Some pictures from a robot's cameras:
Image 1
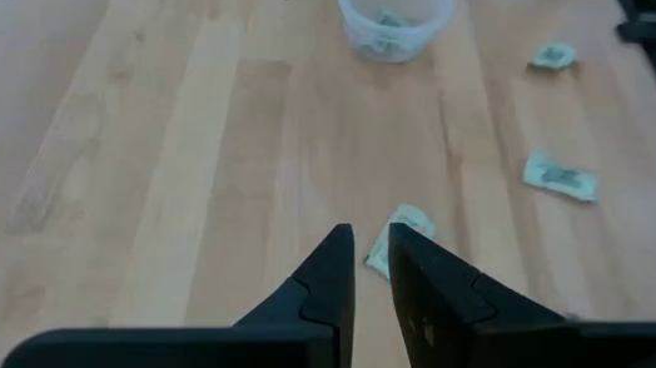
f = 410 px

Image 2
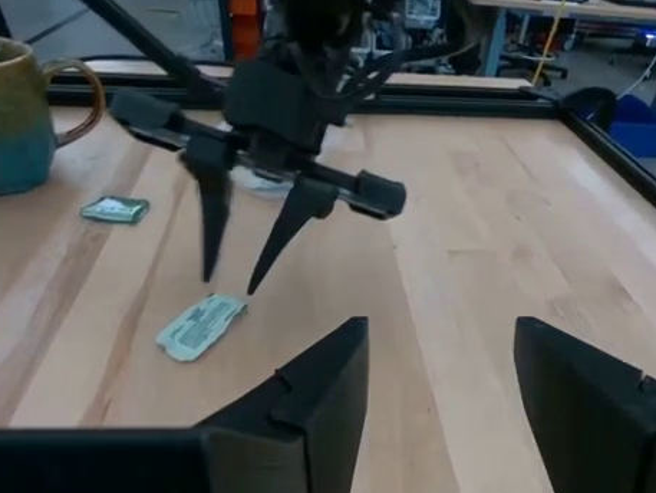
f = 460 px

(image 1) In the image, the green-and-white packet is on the right.
